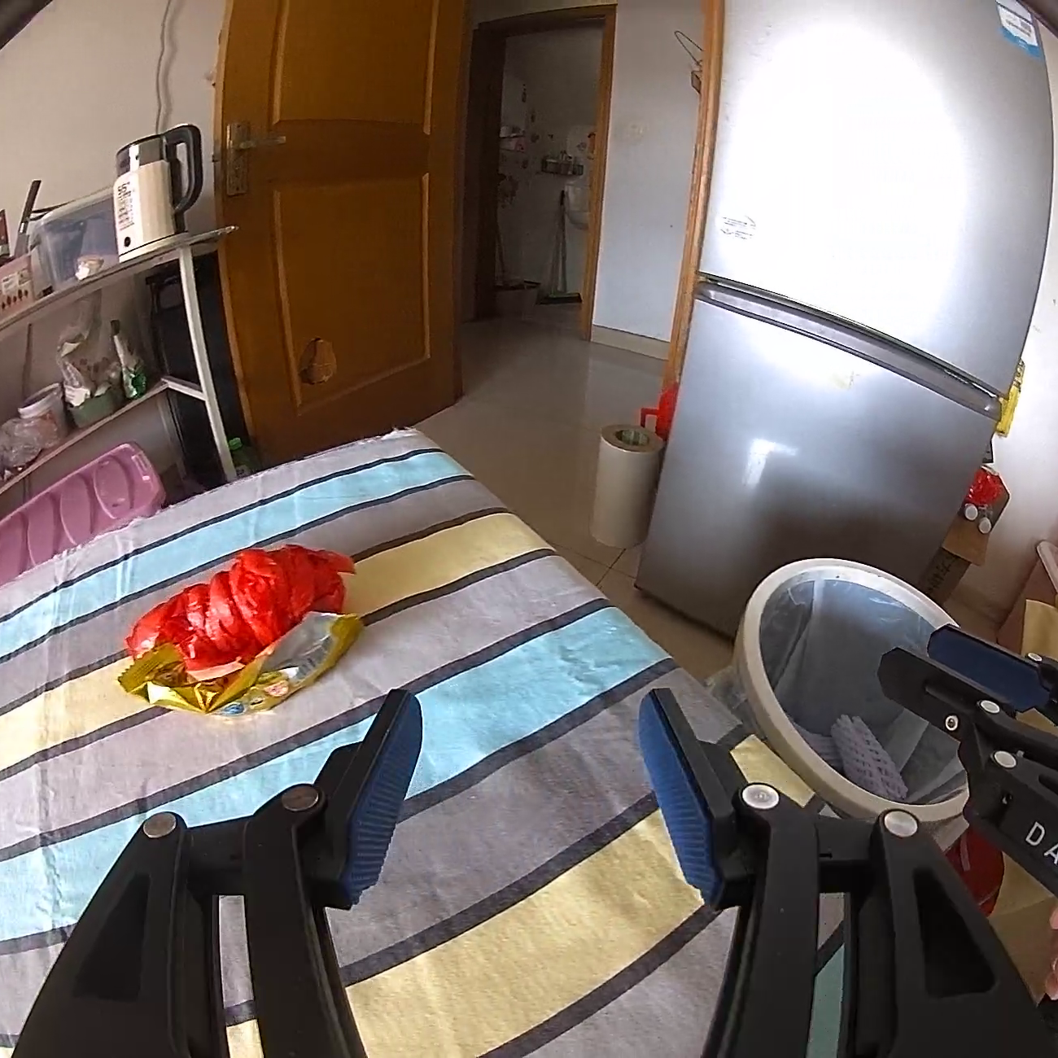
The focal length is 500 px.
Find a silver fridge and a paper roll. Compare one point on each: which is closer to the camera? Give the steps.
Silver fridge: at (817, 424), depth ≈ 59.5 cm
Paper roll: at (627, 449), depth ≈ 96.0 cm
Comparison: 59.5 < 96.0
Answer: silver fridge
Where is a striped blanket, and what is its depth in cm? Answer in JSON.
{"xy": [532, 916], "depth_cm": 14.8}
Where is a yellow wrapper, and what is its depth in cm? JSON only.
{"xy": [316, 644], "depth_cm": 20.9}
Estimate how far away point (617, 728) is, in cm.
21.1
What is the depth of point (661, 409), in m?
1.13
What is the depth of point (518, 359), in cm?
213.8
